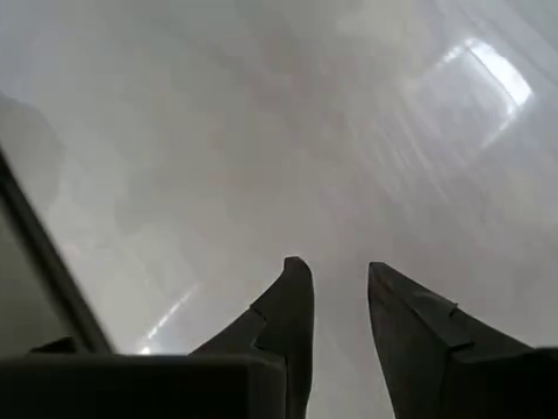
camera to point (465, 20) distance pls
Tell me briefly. In camera coordinates, point (465, 20) has a depth of 137 mm.
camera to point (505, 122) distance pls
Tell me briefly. In camera coordinates, point (505, 122) has a depth of 131 mm.
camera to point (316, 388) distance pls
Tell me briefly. In camera coordinates, point (316, 388) has a depth of 161 mm.
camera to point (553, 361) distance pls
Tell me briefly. In camera coordinates, point (553, 361) has a depth of 35 mm.
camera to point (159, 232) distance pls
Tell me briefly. In camera coordinates, point (159, 232) has a depth of 197 mm.
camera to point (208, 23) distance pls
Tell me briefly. In camera coordinates, point (208, 23) has a depth of 186 mm.
